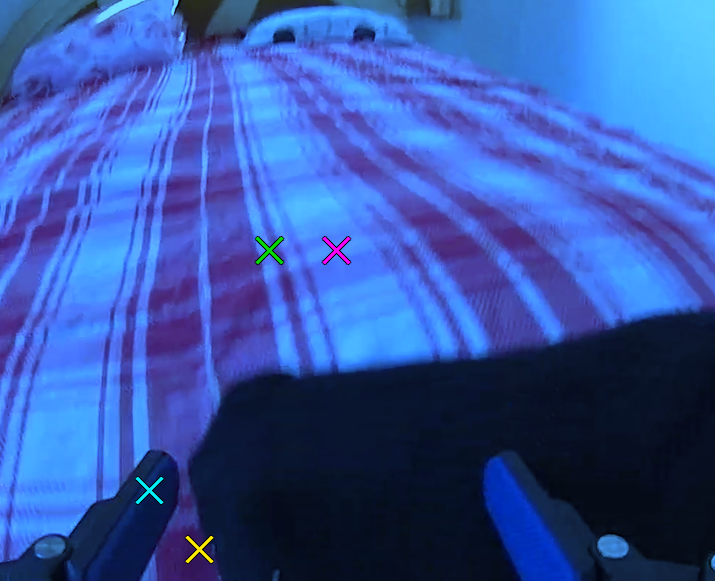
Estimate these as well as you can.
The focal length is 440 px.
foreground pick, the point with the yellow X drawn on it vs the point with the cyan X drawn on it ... point with the cyan X drawn on it
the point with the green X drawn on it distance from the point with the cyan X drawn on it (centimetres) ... 19.7
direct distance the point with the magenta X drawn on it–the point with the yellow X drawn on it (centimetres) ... 17.4
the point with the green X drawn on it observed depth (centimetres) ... 26.8
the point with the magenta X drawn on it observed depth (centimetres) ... 25.5
